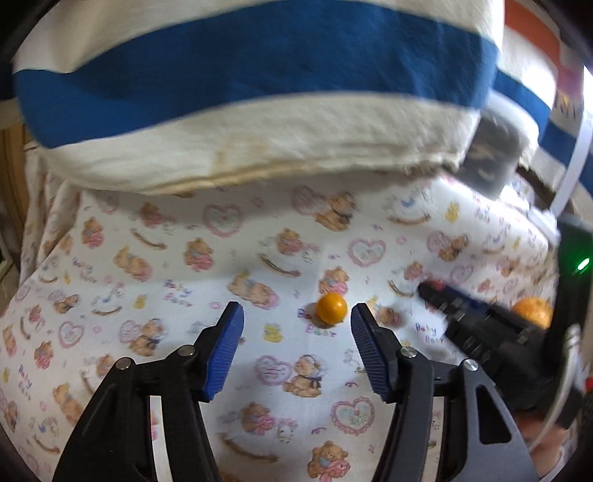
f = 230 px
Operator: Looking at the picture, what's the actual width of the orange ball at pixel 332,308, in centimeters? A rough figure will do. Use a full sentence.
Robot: The span of the orange ball at pixel 332,308 from edge to edge is 3 cm.
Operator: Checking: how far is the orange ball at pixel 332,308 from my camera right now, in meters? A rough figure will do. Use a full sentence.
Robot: The orange ball at pixel 332,308 is at a depth of 0.19 m.
